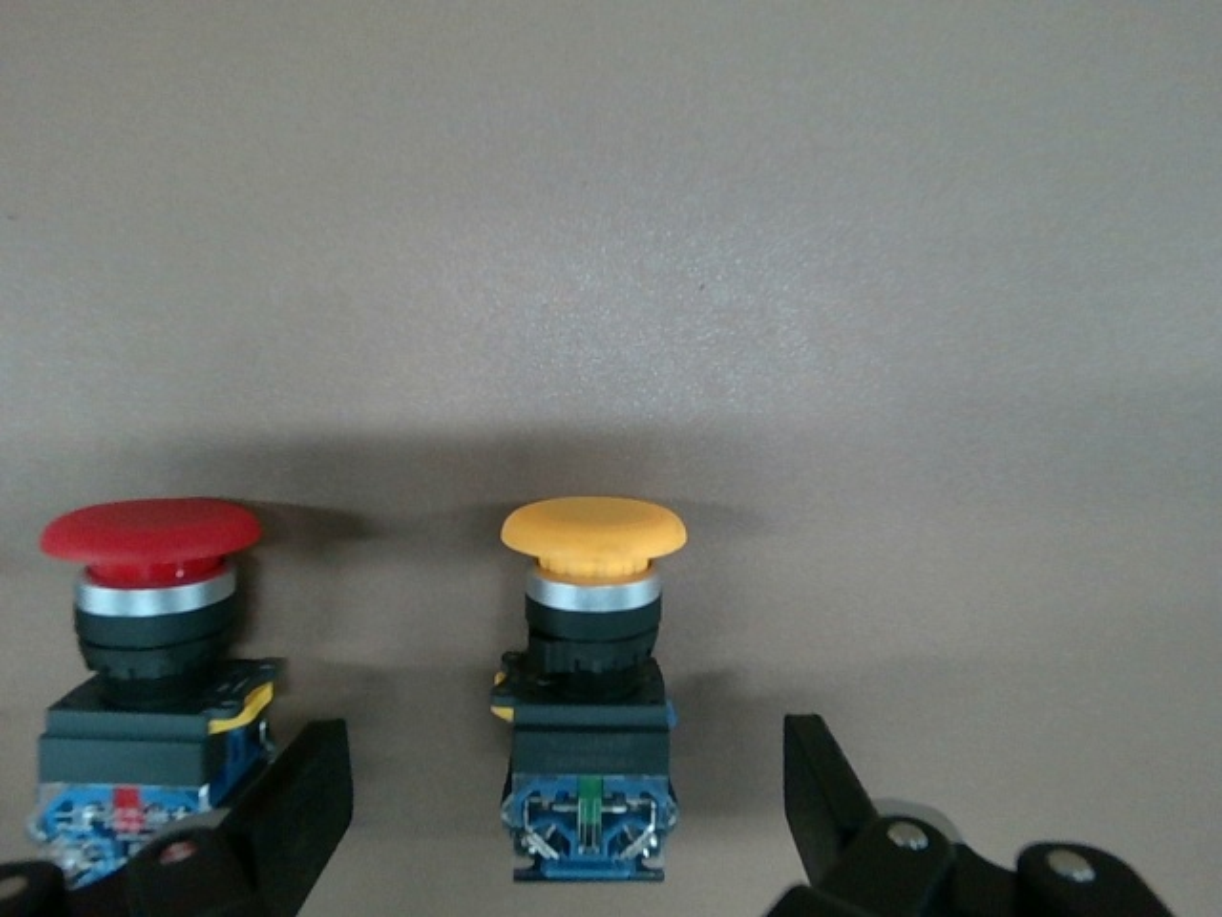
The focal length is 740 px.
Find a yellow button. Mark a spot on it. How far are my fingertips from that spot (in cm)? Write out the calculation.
Where the fingertips would meet: pixel (566, 730), depth: about 16.4 cm
Yellow button: pixel (592, 535), depth: about 15.5 cm
Ahead = object depth - fingertip depth = 15.5 - 16.4 = -0.9 cm
Right of the fingertips: about 0.6 cm
Down from the fingertips: about -4.4 cm
Distance = sqrt(ahead^2 + right^2 + down^2) = sqrt((-0.9)^2 + 0.6^2 + (-4.4)^2) = 4.5 cm
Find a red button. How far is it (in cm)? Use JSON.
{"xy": [149, 545], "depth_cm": 14.5}
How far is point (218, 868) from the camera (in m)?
0.099
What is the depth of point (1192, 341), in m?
0.180
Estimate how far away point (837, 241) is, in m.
0.173
